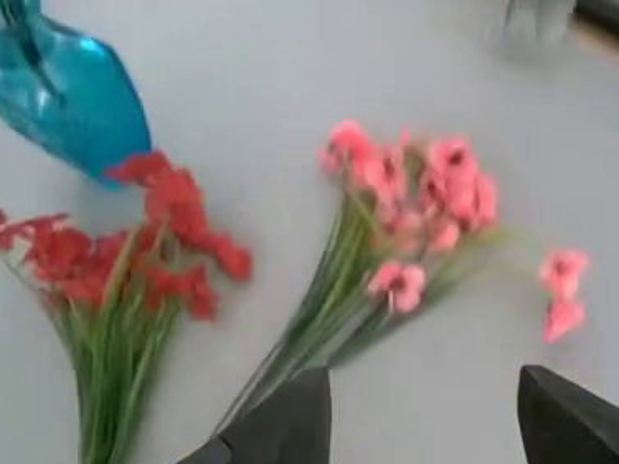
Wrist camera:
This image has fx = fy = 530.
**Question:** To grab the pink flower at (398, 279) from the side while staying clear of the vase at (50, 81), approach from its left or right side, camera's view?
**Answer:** right

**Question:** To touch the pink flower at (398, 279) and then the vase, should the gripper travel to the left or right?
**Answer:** left

